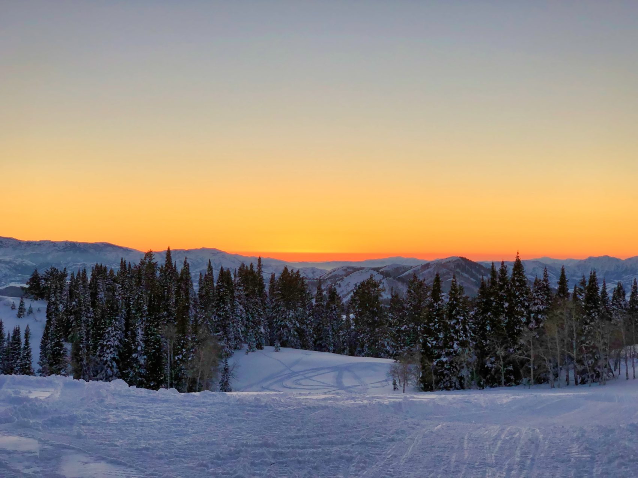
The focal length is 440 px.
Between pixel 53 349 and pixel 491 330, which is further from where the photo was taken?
pixel 53 349

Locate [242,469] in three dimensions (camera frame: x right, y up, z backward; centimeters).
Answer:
(-191, -574, -1093)

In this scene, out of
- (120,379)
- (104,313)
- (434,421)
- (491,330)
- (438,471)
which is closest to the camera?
(438,471)

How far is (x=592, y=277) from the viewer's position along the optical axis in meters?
53.0

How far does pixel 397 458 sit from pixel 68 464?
27.8 ft

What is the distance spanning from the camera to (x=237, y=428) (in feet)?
47.5

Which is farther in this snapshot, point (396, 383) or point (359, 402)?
point (396, 383)

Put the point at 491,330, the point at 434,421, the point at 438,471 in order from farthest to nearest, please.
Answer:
the point at 491,330
the point at 434,421
the point at 438,471

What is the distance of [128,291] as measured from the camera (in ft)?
240

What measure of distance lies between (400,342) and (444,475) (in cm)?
5951

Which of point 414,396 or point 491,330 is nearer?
point 414,396

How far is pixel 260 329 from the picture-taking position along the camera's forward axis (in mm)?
79625

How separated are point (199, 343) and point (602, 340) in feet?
150

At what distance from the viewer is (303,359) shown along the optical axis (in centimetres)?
7100

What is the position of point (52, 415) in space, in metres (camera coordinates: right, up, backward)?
(-8.69, -5.77, -14.37)

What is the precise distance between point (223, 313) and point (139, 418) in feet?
195

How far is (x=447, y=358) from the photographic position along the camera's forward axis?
46.7 metres

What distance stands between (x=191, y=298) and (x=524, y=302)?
179ft

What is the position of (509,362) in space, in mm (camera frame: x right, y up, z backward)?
(20654, -13457, -47812)

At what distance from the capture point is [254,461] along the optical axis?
11.6 m

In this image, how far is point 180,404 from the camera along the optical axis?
1769 centimetres

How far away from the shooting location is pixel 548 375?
156 ft

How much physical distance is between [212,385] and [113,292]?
104 feet
